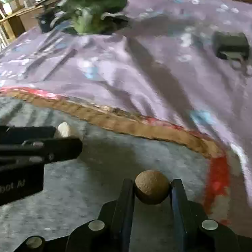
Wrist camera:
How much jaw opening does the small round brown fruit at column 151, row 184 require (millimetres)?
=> The small round brown fruit at column 151, row 184: about 19 millimetres.
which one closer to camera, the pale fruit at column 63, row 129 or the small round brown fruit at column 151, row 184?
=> It looks like the small round brown fruit is nearer.
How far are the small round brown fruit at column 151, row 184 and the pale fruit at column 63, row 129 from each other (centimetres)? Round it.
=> Around 10 centimetres.
